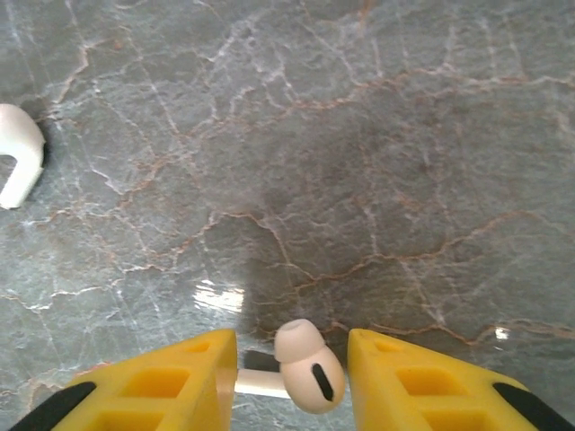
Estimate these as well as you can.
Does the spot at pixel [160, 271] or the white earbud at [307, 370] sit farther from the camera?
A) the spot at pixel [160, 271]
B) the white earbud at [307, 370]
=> A) the spot at pixel [160, 271]
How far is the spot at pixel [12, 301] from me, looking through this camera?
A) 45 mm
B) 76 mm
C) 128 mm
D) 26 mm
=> C) 128 mm
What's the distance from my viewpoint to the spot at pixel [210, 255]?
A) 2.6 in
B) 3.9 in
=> B) 3.9 in
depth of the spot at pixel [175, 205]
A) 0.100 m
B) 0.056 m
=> A) 0.100 m
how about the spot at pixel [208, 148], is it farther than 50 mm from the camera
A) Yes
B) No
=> A) Yes
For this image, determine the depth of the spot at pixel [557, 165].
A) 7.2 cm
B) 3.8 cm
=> A) 7.2 cm
